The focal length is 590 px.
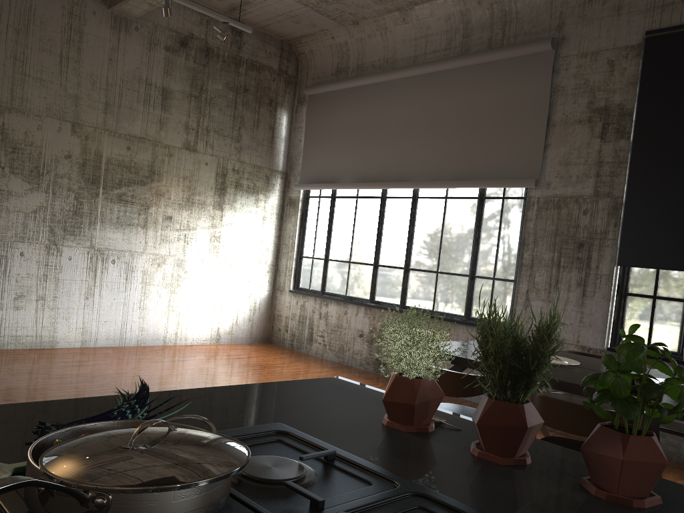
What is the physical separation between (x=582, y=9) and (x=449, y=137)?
7.04 ft

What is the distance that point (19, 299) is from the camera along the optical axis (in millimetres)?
7663

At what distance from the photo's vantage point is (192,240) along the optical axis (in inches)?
367

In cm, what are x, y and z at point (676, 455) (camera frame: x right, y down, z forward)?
(332, 178, 588)

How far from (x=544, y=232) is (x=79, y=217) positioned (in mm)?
6086

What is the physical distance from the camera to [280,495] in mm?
895

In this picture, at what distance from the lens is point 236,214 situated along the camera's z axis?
9840 millimetres

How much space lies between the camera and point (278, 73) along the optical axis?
10165 mm

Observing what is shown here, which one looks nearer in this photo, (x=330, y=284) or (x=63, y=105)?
(x=63, y=105)

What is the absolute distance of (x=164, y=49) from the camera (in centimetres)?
870

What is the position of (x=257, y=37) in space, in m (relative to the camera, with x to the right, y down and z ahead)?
(-1.40, -3.94, 9.79)

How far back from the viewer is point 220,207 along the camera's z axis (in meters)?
9.62

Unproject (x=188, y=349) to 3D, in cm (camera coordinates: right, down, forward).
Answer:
(-235, 113, 902)

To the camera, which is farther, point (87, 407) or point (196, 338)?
point (196, 338)

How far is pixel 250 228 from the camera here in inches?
396

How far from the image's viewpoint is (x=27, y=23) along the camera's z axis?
7.42 m

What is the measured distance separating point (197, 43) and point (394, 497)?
9.31 m

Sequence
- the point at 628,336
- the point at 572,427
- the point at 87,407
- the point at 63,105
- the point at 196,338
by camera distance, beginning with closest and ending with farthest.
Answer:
the point at 628,336, the point at 87,407, the point at 572,427, the point at 63,105, the point at 196,338

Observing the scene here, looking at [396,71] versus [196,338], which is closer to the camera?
[396,71]

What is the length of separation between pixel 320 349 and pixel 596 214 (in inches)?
189

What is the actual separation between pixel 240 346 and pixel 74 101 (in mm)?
4442

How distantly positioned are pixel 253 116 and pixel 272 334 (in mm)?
3772

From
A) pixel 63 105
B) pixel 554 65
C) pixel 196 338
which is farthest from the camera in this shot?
pixel 196 338
